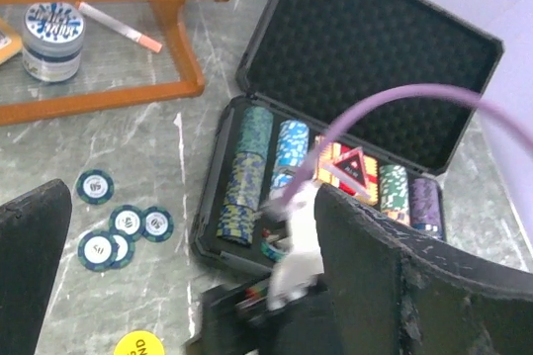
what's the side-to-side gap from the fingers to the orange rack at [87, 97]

14 centimeters left.

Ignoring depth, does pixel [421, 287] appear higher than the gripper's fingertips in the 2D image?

No.

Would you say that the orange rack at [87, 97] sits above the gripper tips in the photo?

Yes.

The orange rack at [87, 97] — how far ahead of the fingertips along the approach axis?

The orange rack at [87, 97]: 27 centimeters.

